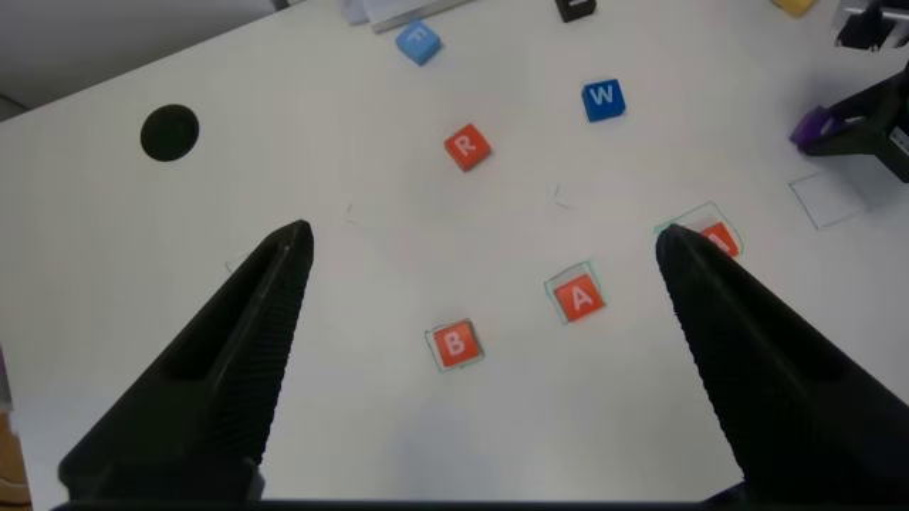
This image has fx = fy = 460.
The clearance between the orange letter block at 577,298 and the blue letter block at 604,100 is 5 in.
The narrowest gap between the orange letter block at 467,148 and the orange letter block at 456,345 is 5 in.
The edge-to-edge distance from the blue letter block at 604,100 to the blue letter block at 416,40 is 5 in.
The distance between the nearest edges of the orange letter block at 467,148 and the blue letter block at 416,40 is 3 in.
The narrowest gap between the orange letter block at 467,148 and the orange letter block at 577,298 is 5 in.
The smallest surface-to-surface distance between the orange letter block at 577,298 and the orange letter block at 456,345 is 3 in.
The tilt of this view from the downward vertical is 11°.
